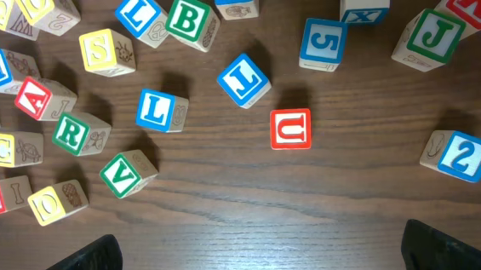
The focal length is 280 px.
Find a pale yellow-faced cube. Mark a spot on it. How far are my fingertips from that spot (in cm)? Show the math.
Where the fingertips would meet: pixel (252, 253), depth ≈ 9.5 cm
Pale yellow-faced cube: pixel (105, 46), depth ≈ 22.5 cm
Forward = object depth - fingertip depth = 22.5 - 9.5 = 13.0 cm
Right of the fingertips ≈ -12.1 cm
Down from the fingertips ≈ -12.2 cm
Distance = √(forward² + right² + down²) = √(13.0² + (-12.1)² + (-12.2)²) = 21.5 cm
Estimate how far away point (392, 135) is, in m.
0.227
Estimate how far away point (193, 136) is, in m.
0.252
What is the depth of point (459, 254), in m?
0.070
